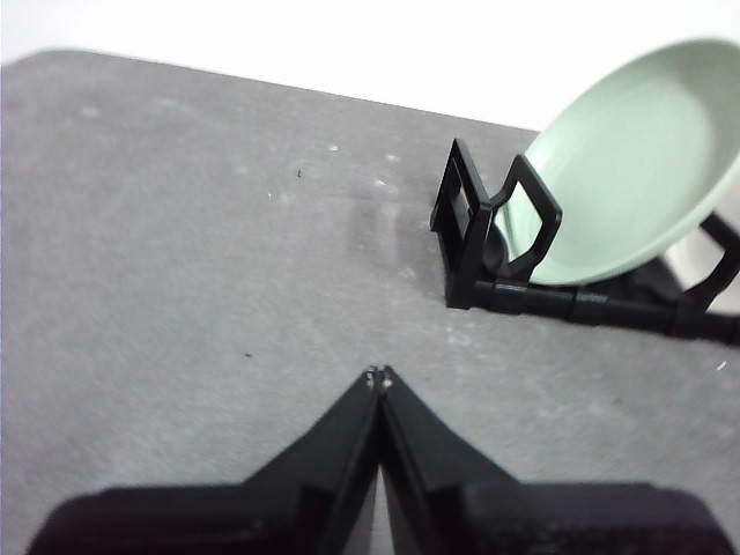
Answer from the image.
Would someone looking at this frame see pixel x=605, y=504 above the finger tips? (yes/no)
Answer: No.
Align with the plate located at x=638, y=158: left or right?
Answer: Right.
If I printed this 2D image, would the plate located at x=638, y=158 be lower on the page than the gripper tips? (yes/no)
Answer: No.
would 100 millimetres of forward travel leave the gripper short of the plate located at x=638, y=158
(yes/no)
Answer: Yes.
